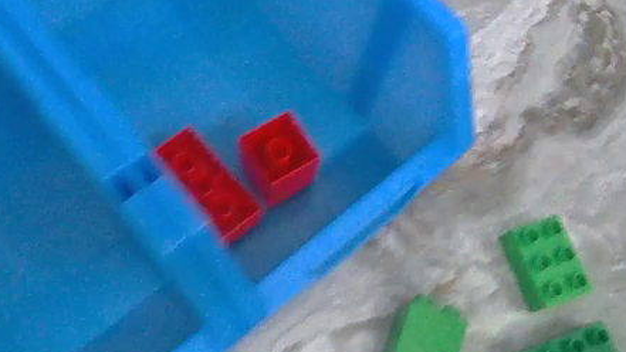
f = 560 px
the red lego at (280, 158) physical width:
3.8 centimetres
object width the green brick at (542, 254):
3.5 centimetres
